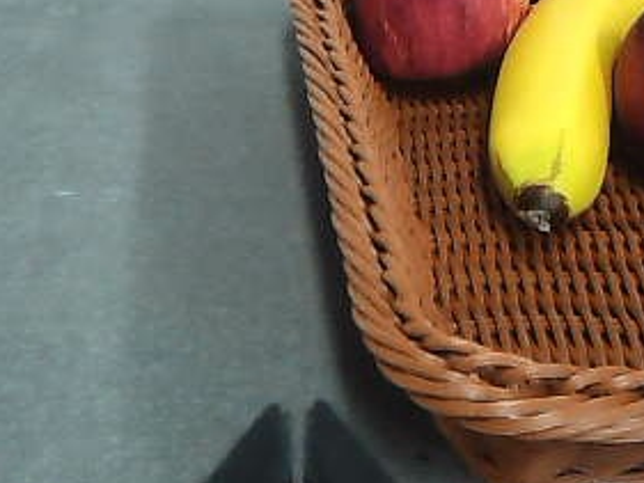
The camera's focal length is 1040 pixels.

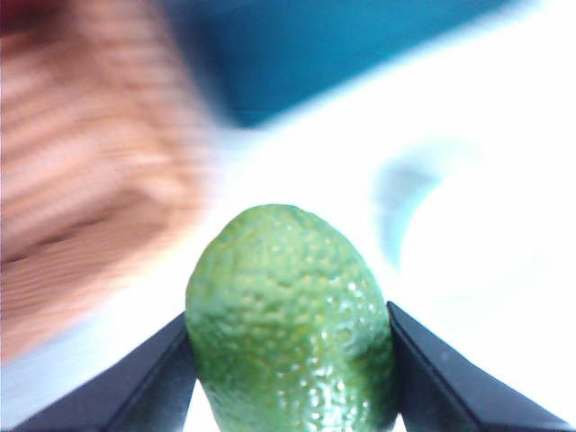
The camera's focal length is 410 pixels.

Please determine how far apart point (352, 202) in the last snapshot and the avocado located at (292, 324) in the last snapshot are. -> 22.3 cm
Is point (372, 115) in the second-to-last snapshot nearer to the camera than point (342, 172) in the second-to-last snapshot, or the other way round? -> point (342, 172) in the second-to-last snapshot
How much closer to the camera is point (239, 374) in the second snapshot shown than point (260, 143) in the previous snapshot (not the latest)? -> 31.3 cm
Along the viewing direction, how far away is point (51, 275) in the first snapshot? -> 33.0 cm
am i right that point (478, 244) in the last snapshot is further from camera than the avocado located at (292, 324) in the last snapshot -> yep
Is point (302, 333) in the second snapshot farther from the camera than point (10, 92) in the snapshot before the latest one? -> nope
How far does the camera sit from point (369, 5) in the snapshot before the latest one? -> 39.0 cm
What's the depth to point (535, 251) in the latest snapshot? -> 36.1 cm
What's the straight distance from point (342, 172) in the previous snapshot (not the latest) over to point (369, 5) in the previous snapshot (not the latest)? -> 14.0 cm
